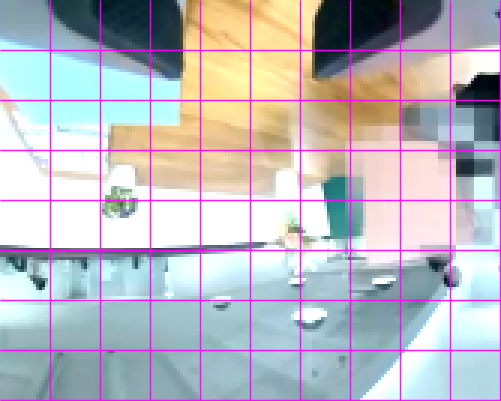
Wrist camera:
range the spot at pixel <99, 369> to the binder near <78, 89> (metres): 5.77
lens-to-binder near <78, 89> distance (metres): 0.22
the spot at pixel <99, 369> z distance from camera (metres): 3.56
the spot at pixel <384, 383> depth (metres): 1.38
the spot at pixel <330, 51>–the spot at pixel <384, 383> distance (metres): 2.26
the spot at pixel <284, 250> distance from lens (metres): 0.64
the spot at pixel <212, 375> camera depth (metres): 3.78
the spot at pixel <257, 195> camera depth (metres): 1.02
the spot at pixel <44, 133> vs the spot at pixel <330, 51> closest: spot at pixel <330, 51>
